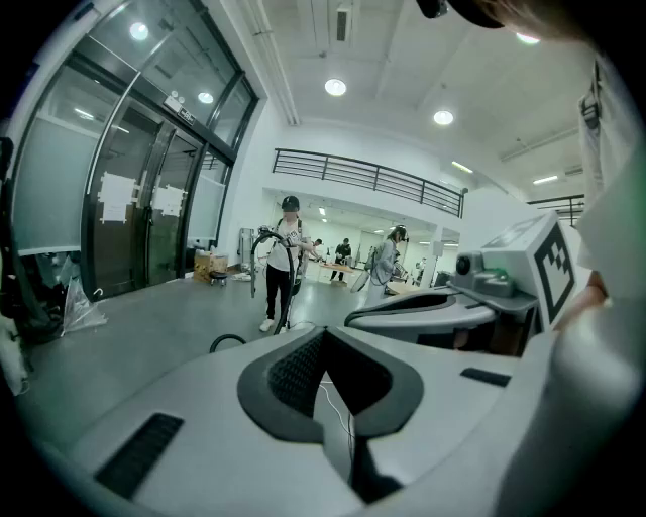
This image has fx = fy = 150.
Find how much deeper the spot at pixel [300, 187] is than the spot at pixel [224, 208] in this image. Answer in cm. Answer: 102
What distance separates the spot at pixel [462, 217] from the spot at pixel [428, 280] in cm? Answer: 243
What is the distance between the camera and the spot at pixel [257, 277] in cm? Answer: 345
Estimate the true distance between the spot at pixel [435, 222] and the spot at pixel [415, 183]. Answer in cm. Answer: 132
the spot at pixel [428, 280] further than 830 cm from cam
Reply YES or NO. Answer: NO
